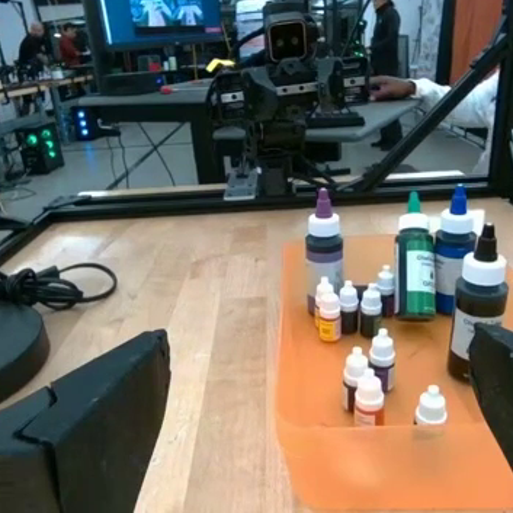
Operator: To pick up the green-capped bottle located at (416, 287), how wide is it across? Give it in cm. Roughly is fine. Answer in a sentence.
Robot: The green-capped bottle located at (416, 287) is approximately 3 cm in width.
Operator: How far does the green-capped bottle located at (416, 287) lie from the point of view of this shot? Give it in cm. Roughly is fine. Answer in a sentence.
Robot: The green-capped bottle located at (416, 287) sits 40 cm from the camera.
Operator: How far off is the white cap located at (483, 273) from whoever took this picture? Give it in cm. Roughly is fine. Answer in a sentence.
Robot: The range from the camera to the white cap located at (483, 273) is 32 cm.
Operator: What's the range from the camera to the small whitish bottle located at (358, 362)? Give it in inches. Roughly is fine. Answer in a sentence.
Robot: The distance from the camera to the small whitish bottle located at (358, 362) is 12 in.
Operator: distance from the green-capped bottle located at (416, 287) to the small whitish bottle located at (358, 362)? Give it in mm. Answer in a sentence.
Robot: In the real scene, the green-capped bottle located at (416, 287) and the small whitish bottle located at (358, 362) are separated by 120 mm, point to point.
